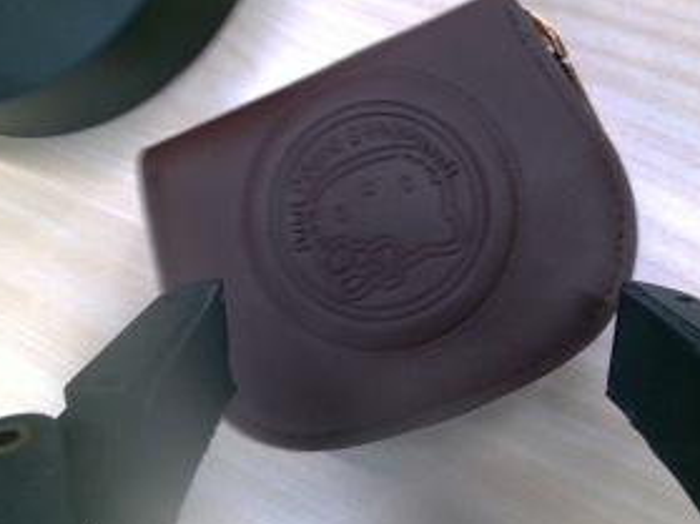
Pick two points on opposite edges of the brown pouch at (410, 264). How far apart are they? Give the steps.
True span ≈ 8.2 cm
Edges: (322, 72), (474, 405)
Span in the image = √((474 − 322)² + (405 − 72)²) = 366 px
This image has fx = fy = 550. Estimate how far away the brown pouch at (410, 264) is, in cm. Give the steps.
Distance = focal length × true span ÷ span in the image = 550 × 8.2 ÷ 366 = 12.3 cm
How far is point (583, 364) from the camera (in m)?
0.138
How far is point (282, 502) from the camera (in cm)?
15.2
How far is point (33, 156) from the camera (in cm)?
16.7
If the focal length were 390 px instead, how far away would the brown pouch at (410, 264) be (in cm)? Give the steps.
Distance = focal length × true span ÷ span in the image = 390 × 8.2 ÷ 366 = 8.7 cm
